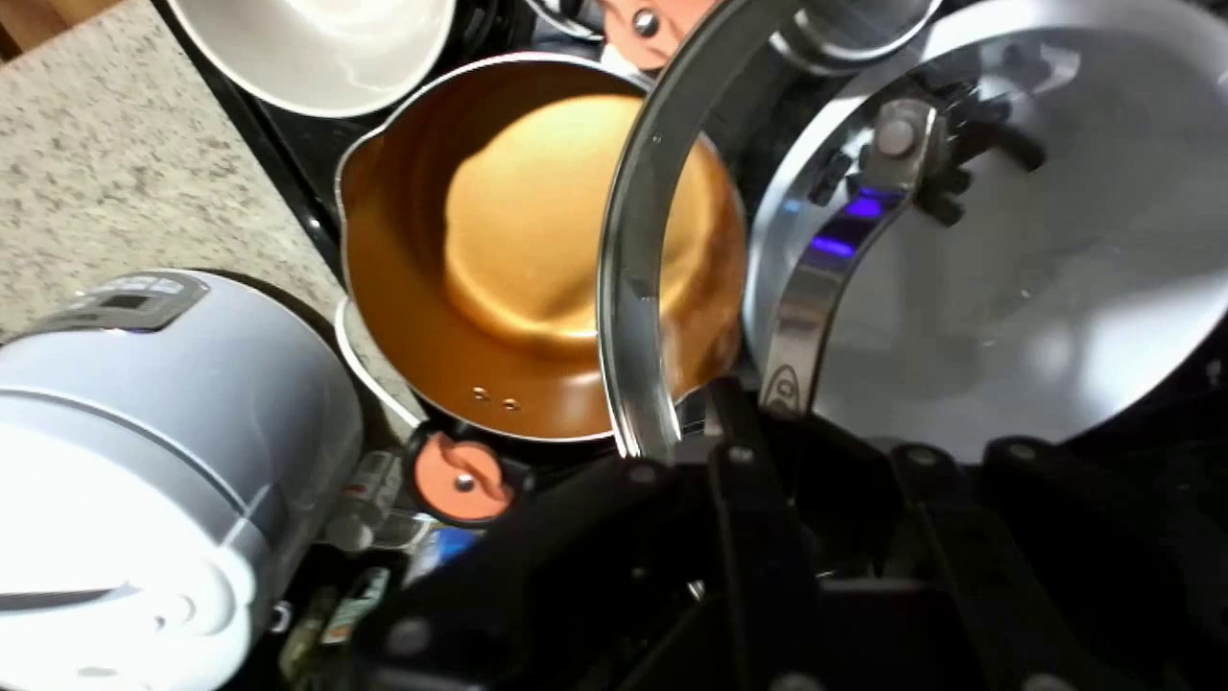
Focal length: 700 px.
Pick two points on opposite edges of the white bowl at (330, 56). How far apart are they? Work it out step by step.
Physical size ≈ 12.2 cm
Edges: (208, 58), (437, 58)
Size in the image = 437 - 208 = 229 px
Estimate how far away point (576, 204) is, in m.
0.506
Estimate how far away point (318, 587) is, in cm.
71.6
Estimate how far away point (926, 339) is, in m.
0.528
